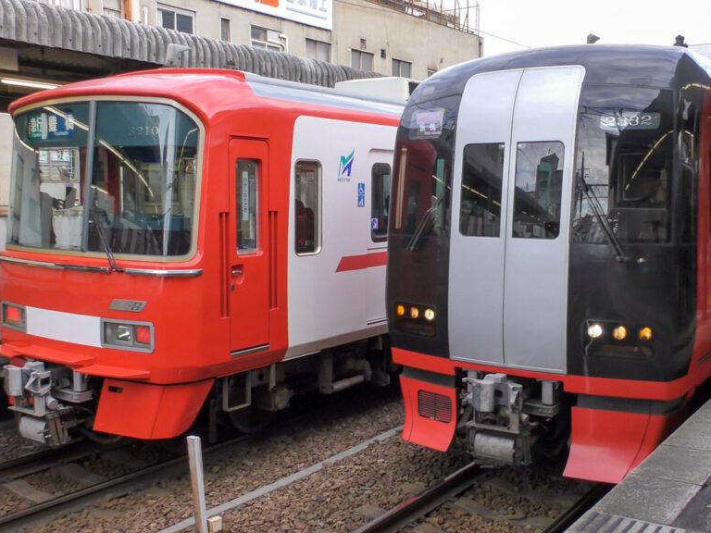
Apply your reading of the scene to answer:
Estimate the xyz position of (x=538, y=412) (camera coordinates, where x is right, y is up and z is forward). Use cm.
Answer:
(121, -96, 522)

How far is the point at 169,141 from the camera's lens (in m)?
5.88

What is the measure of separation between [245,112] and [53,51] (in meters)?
4.83

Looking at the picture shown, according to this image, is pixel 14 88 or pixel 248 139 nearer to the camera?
pixel 248 139

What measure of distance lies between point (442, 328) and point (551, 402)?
0.90 m

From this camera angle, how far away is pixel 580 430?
5154 mm

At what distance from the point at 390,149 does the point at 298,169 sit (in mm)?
1539

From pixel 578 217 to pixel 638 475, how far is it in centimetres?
162

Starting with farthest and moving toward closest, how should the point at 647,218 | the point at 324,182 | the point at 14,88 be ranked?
the point at 14,88 > the point at 324,182 > the point at 647,218

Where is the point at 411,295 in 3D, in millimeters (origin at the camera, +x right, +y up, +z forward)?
(407, -211, 5767)

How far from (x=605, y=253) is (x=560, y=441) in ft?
5.38

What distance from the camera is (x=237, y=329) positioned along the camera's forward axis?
6232 mm

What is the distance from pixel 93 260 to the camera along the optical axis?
6000 millimetres

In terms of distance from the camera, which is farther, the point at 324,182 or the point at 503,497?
the point at 324,182

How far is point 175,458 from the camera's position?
678cm

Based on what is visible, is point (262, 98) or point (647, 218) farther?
point (262, 98)

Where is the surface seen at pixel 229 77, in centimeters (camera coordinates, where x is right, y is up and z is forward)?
(-102, 153, 646)

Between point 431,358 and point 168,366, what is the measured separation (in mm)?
1895

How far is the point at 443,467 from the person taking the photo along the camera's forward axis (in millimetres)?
6386

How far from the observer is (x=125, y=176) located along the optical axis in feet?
19.7

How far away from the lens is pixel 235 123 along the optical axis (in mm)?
6103

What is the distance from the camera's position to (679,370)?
491 centimetres

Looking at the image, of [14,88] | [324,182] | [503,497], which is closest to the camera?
[503,497]
